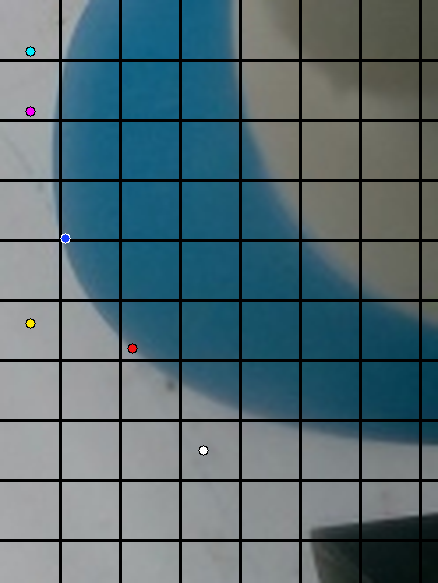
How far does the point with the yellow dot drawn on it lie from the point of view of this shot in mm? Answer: Close to 230 mm.
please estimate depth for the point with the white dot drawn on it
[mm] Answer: Its depth is about 225 mm.
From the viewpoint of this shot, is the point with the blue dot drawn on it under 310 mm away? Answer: yes
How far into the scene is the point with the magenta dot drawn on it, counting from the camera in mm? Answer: It's about 231 mm away.
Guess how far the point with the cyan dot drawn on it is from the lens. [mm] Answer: The depth is 231 mm.
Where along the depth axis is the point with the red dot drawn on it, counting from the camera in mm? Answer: Looks like 224 mm.
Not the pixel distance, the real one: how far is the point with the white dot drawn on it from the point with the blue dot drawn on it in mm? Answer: I'd say 73 mm.
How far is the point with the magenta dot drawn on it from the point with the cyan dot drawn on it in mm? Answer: About 18 mm.
